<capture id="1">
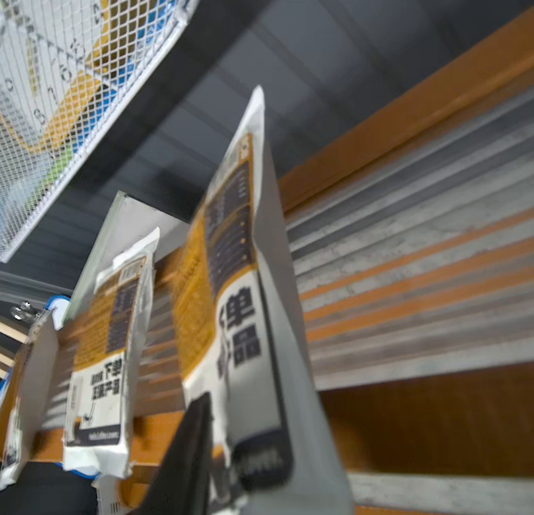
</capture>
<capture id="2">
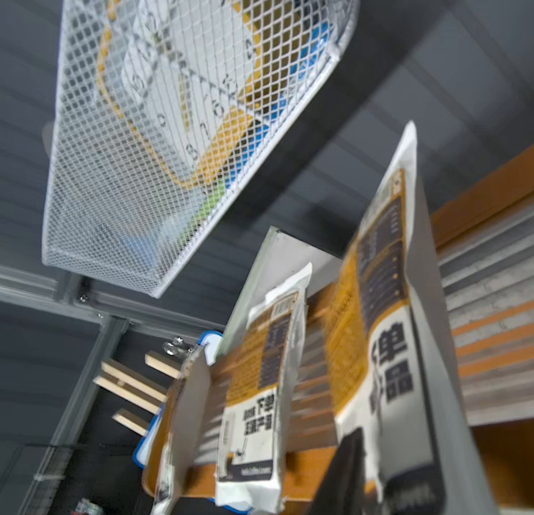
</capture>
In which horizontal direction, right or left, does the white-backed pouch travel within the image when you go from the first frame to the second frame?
right
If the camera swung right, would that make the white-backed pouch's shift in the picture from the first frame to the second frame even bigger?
no
